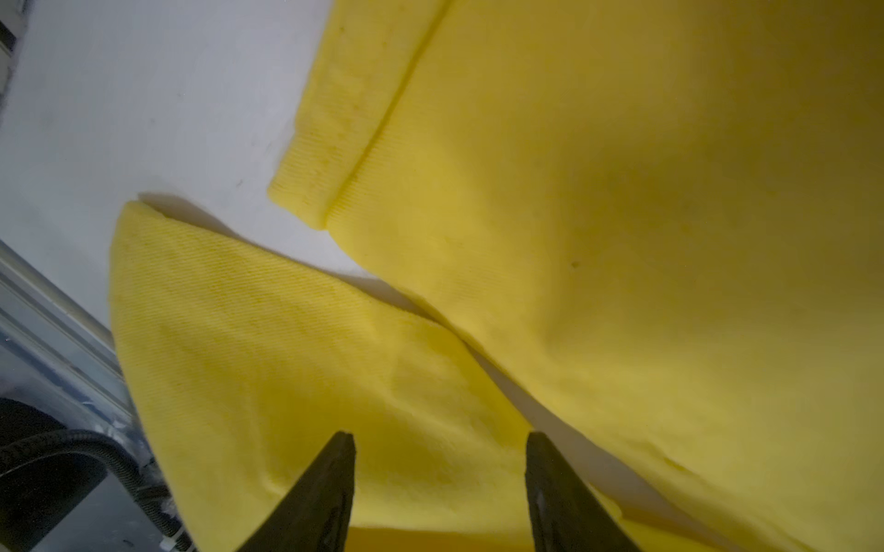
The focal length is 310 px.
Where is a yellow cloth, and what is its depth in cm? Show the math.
Pixel: (265, 359)
Endpoints: (125, 377), (487, 377)
Span in pixels = 487 - 125 = 362 px
Actual span ≈ 14.3 cm
Depth = focal length * actual span / span in pixels = 310 * 14.3 / 362 = 12.2 cm
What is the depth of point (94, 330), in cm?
16.2
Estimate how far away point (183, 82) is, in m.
0.095
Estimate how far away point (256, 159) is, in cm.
10.2
